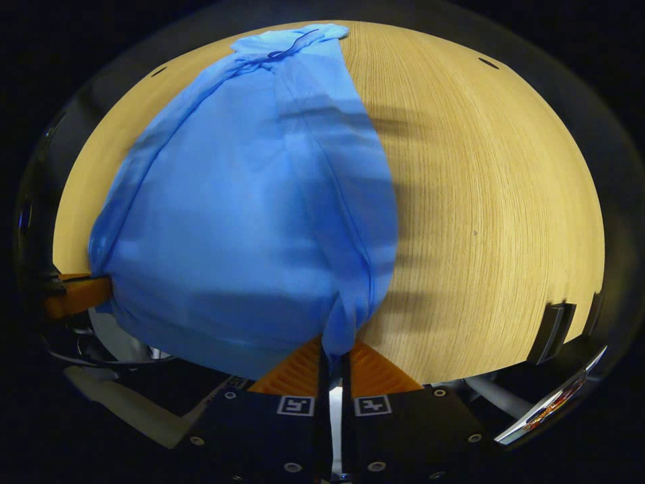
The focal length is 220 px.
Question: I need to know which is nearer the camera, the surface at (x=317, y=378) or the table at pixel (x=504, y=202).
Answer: the surface at (x=317, y=378)

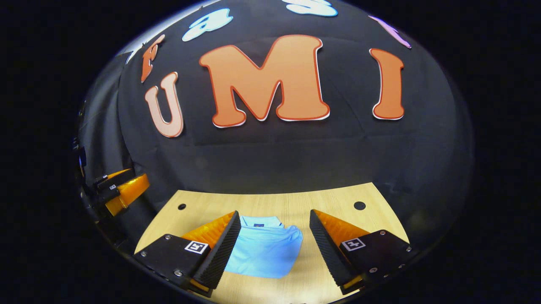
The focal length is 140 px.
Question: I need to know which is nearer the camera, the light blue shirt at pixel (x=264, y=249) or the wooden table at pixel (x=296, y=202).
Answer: the light blue shirt

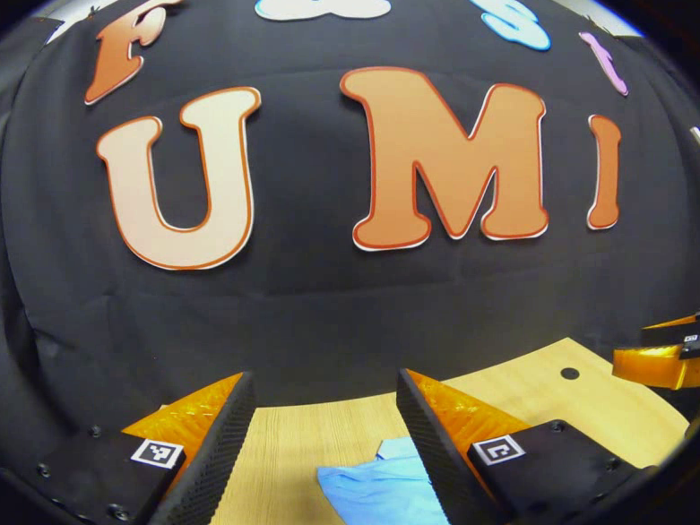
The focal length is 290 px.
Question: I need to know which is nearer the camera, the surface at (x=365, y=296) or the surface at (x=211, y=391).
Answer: the surface at (x=211, y=391)

